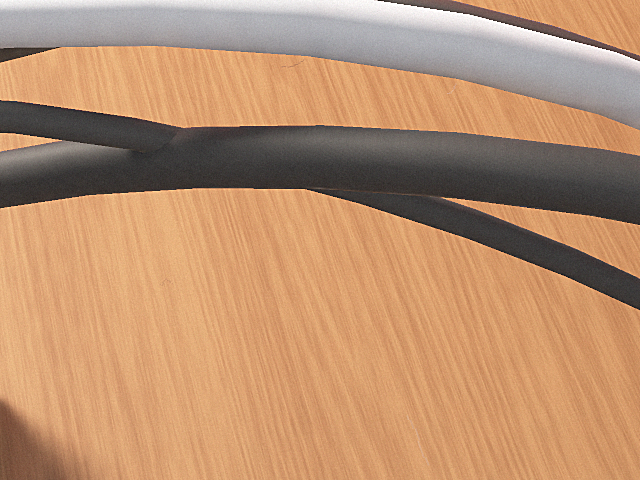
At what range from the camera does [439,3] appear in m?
0.34

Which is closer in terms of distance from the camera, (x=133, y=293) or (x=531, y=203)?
(x=531, y=203)

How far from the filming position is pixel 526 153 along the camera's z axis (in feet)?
0.83

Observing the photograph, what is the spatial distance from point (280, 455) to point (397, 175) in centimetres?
25.1

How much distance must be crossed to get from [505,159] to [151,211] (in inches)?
12.53

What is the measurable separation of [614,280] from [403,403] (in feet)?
0.70

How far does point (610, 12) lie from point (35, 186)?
39.4cm

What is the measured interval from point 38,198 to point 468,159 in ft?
0.30

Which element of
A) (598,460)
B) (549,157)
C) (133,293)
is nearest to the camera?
(549,157)

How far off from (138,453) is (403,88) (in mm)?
194

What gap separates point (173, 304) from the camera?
1.747 feet

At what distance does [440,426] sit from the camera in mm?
506

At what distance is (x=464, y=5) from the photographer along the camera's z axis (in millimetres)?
345

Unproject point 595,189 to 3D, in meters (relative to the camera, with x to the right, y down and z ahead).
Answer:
(0.045, -0.008, 0.250)

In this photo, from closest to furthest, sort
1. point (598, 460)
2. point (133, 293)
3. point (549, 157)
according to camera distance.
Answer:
1. point (549, 157)
2. point (598, 460)
3. point (133, 293)

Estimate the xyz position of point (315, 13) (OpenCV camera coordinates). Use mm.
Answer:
(-1, -40, 268)

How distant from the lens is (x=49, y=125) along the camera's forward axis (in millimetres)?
278

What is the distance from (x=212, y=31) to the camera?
0.886ft

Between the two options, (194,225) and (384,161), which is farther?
(194,225)

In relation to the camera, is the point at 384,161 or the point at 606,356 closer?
the point at 384,161

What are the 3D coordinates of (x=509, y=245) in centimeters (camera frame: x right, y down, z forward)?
(3.7, 0.1, 29.8)

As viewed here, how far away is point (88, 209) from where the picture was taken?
0.56 metres

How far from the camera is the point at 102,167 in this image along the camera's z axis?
28.7 cm
